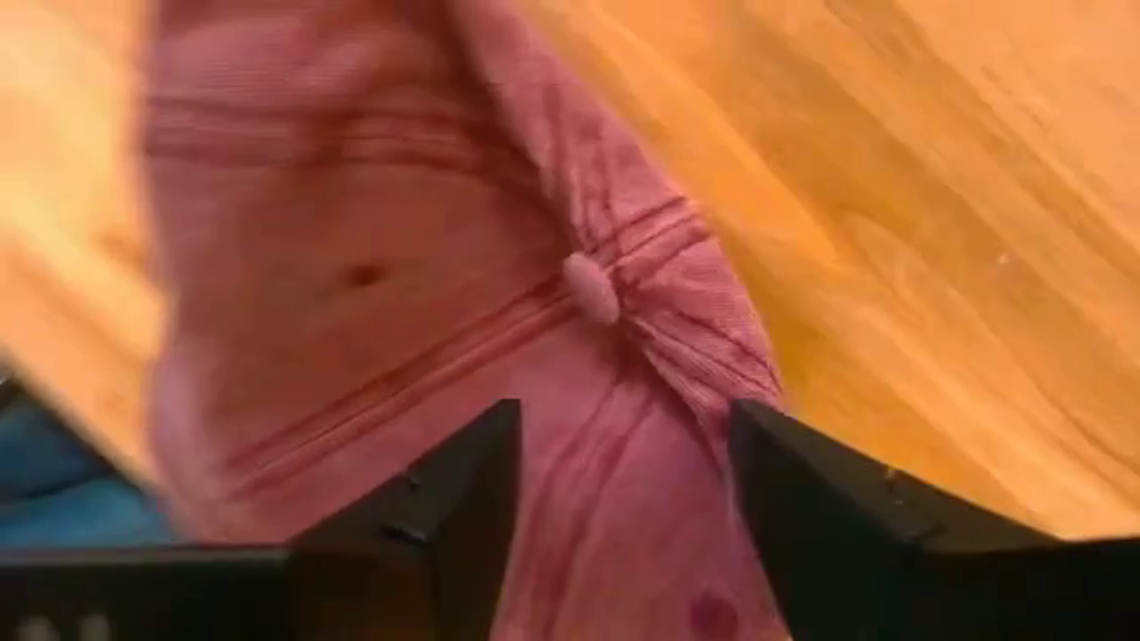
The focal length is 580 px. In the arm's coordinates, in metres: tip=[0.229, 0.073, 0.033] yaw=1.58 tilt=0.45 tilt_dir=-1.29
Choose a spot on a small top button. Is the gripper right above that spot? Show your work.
Small top button: pixel (592, 283)
Where the gripper would land: (678, 355)
Offset right in the image ≈ -0.023 m
Offset up in the image ≈ 0.013 m
Image right, in the arm's axes = (cos(yaw), sin(yaw)) = (cos(1.58), sin(1.58)) = (-0.009, 1.000)
Image up, in the arm's axes = (-sin(yaw), cos(yaw)) = (-1.000, -0.009)
Move = offset right · image right + offset up · image up = -0.023 · (-0.009, 1.000) + 0.013 · (-1.000, -0.009) = (-0.013, -0.023) m
New position = tip + move = (0.229, 0.073) + (-0.013, -0.023) = (0.216, 0.050) m
Distance to move = √((-0.013)² + (-0.023)²) = 0.026 m
Lined up (within 0.02 m)? 0.026 ≥ 0.02, so no
